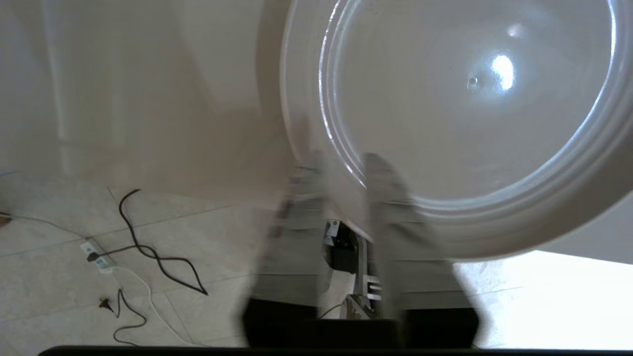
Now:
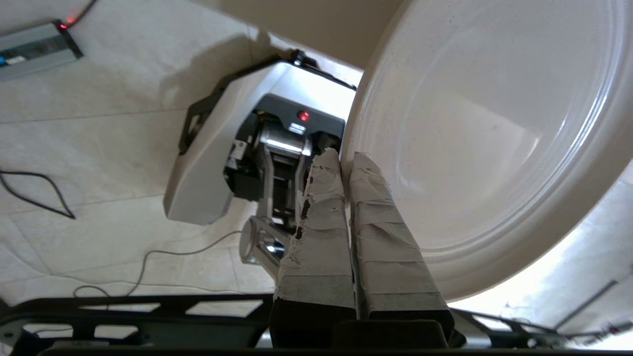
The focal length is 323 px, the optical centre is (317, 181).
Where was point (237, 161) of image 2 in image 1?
[333, 238]
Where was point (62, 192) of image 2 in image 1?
[198, 272]
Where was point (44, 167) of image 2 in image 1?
[186, 252]
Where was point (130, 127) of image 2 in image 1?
[245, 214]
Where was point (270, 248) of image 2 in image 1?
hidden
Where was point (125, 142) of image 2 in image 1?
[242, 227]
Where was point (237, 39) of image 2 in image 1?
hidden
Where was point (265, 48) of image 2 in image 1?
hidden
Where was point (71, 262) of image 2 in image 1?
[206, 333]
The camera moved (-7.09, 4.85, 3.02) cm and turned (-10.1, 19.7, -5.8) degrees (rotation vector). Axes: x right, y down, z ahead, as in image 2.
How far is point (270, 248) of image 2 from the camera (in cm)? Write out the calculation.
In image 1: hidden, so can't triangulate
Estimated depth ≈ 73.2 cm
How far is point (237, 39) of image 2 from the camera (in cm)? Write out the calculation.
In image 1: hidden, so can't triangulate
Estimated depth ≈ 97.1 cm
